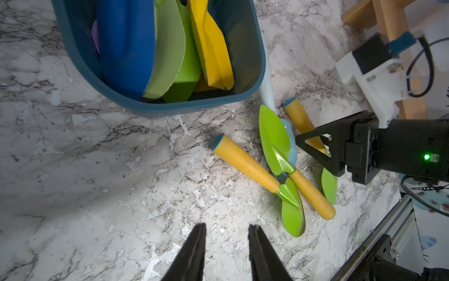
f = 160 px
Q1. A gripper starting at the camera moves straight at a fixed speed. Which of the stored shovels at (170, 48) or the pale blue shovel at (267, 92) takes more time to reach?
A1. the pale blue shovel

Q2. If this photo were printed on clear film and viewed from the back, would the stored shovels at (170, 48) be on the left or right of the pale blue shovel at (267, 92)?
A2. right

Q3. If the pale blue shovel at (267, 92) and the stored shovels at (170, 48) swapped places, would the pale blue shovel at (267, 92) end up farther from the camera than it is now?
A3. no

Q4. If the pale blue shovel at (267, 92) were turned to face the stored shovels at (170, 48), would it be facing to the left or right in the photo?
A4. left

